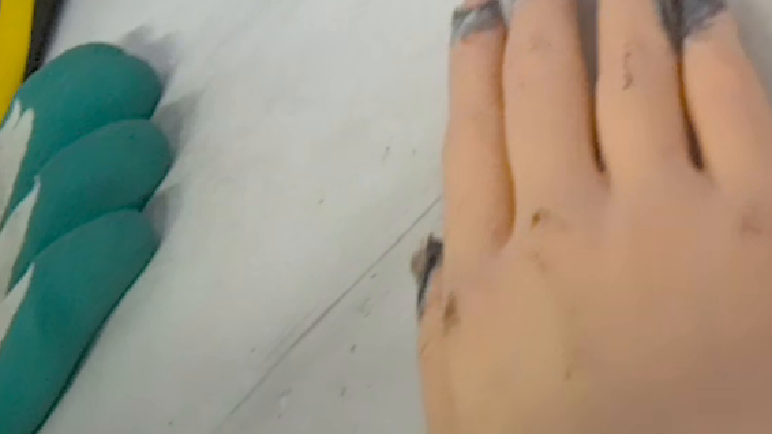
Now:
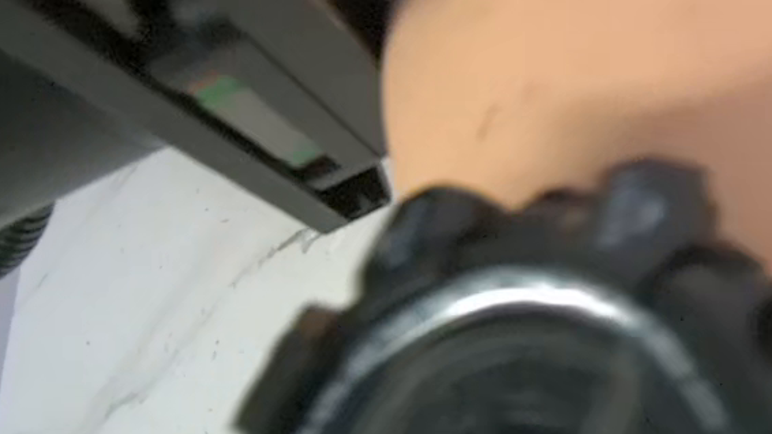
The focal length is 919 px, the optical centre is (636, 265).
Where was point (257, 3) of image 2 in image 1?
out of view
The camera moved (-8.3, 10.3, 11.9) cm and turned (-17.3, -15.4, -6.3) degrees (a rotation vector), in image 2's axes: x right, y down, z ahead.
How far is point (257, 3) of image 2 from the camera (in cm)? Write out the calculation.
Same point in image 1: out of view, so can't triangulate
Depth ≈ 9.2 cm
